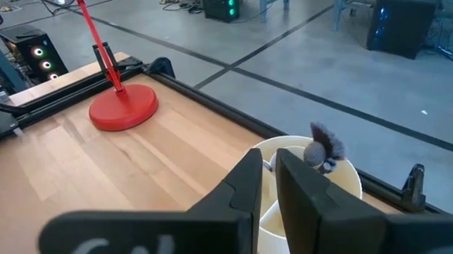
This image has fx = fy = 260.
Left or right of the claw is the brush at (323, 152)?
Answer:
Looks like right.
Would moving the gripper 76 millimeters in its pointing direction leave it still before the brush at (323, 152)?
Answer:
yes
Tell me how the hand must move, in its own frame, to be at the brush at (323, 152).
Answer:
You'd move 65 millimeters to the right, 59 millimeters down and 125 millimeters forward.
